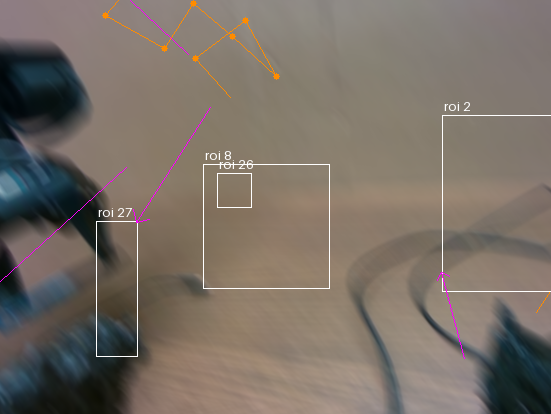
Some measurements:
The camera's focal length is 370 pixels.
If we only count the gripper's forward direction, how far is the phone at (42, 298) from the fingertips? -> 143 millimeters in the pointing direction.
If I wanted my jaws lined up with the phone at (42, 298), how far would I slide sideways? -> Around 198 millimeters to the left.
